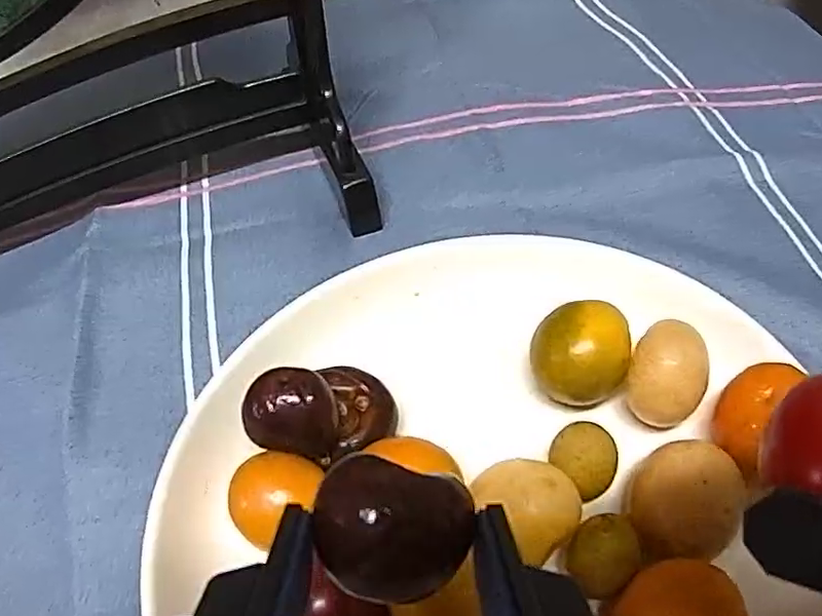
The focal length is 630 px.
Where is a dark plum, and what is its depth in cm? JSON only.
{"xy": [391, 538], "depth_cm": 10.9}
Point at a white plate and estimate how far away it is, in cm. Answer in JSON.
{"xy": [443, 284], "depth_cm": 25.5}
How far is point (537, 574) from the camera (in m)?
0.098
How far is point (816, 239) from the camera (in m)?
0.271
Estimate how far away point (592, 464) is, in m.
0.204
